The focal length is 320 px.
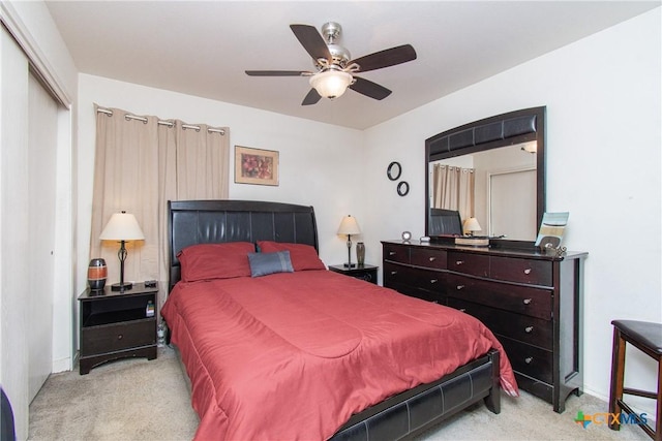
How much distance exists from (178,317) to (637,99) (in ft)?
11.6

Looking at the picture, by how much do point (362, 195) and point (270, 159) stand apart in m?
1.52

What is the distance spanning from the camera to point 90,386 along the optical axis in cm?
234

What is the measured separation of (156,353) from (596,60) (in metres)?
4.23

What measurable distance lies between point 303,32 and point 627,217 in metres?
2.41

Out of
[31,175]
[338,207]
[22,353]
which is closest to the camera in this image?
[22,353]

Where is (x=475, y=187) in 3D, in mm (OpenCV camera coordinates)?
(1428, -328, 3137)

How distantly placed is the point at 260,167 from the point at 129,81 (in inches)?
60.4

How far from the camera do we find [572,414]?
6.75 feet

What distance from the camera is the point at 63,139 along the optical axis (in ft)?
8.61

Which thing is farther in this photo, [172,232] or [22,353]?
[172,232]

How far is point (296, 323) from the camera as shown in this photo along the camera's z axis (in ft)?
5.71

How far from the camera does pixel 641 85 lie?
210 cm

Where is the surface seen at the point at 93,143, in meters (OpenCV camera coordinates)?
(-2.25, -0.74, 3.01)

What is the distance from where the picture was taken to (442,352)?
5.78ft

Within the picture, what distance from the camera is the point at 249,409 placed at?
1172 mm

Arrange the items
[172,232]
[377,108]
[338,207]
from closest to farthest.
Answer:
[172,232] < [377,108] < [338,207]

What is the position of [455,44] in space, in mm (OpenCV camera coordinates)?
(964, -1360, 2451)

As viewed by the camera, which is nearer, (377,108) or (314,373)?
(314,373)

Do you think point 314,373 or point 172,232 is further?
point 172,232

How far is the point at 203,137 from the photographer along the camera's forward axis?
3.49m

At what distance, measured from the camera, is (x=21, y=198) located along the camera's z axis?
1.73m

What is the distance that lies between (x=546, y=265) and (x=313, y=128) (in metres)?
3.19
